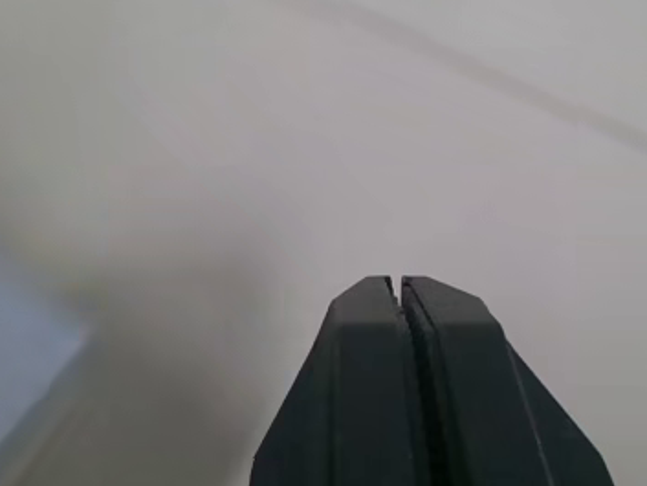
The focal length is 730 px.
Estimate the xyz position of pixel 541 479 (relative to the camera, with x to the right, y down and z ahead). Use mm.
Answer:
(19, 20, 61)

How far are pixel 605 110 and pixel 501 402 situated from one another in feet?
0.557

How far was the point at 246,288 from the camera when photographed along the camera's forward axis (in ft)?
0.460

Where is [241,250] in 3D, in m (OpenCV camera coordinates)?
(-0.017, 0.002, 0.147)

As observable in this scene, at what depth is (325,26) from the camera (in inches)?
8.04

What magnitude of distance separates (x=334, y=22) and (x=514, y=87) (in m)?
0.055

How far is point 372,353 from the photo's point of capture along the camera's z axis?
73 mm

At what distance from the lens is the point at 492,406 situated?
6.6 cm

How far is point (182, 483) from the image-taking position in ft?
0.359

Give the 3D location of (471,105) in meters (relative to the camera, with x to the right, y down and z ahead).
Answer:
(0.041, -0.038, 0.198)

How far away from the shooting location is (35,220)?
0.132 meters

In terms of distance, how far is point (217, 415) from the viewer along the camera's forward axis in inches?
4.65

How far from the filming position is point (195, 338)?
12.7cm

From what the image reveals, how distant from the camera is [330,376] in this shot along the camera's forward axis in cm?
7.1

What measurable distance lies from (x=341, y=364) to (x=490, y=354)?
0.015 meters

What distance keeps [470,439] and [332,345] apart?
0.060 ft
